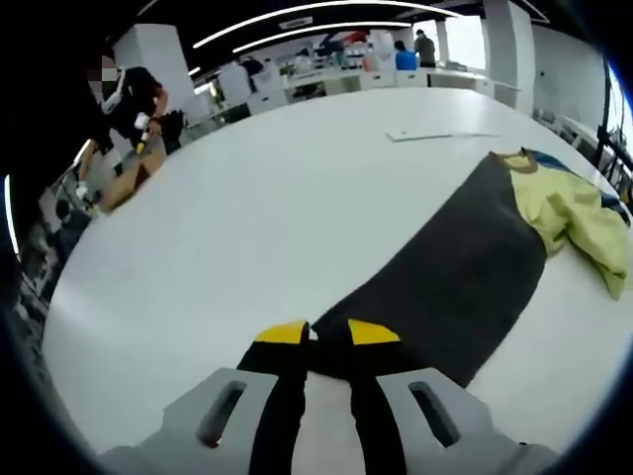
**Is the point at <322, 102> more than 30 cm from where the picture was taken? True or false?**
True.

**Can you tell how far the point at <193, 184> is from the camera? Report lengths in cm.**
Relative to the camera, the point at <193, 184> sits at a depth of 40.9 cm.

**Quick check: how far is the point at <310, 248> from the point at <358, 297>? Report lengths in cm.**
The straight-line distance between the point at <310, 248> and the point at <358, 297> is 7.4 cm.

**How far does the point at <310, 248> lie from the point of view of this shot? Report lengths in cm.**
The point at <310, 248> sits 20.7 cm from the camera.

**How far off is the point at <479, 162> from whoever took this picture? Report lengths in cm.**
From the lens, the point at <479, 162> is about 25.8 cm away.

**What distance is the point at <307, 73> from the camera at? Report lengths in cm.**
The distance between the lens and the point at <307, 73> is 400.4 cm.

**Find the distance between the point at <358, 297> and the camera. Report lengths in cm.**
From the viewpoint of this photo, the point at <358, 297> is 15.5 cm away.

